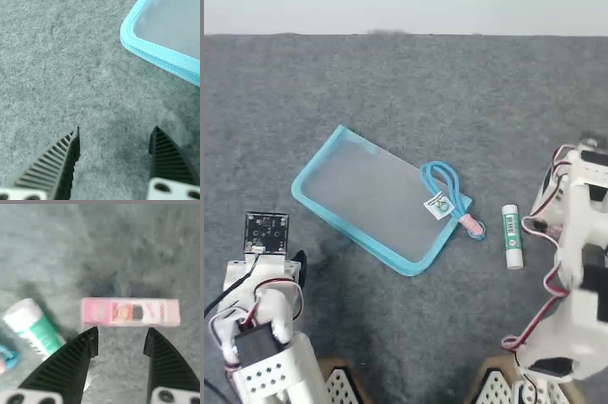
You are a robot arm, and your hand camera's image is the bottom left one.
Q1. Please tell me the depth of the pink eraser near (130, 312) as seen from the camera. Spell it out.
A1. four inches

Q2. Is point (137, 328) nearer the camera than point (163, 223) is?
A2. no

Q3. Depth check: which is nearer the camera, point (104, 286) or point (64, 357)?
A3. point (64, 357)

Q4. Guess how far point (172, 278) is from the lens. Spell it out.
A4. five inches

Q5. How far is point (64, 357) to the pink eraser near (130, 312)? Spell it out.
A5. two inches

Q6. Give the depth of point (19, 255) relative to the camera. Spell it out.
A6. five inches

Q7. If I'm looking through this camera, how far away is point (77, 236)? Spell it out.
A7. four inches

